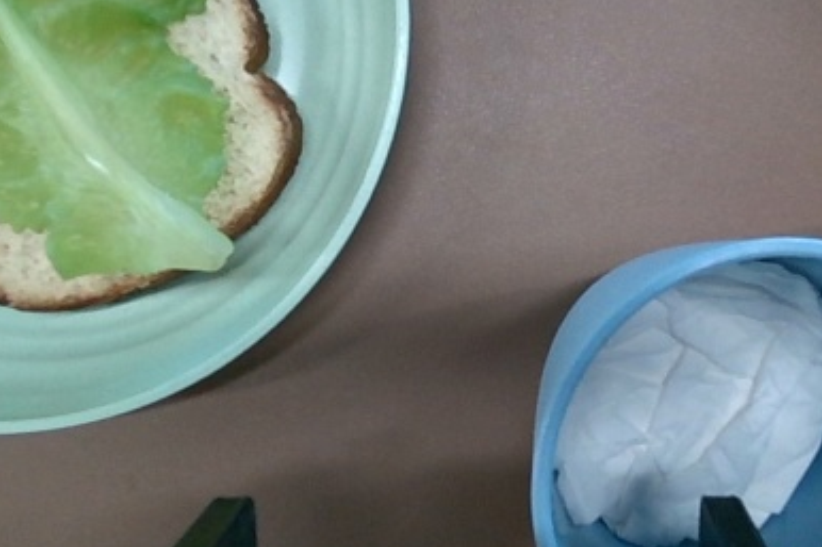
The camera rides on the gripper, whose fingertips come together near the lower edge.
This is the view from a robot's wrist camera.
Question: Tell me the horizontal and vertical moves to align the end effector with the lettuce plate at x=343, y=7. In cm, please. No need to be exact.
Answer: 4 centimetres to the left and 11 centimetres up

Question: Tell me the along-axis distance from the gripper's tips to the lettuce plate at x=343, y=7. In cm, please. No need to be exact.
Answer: 6 centimetres

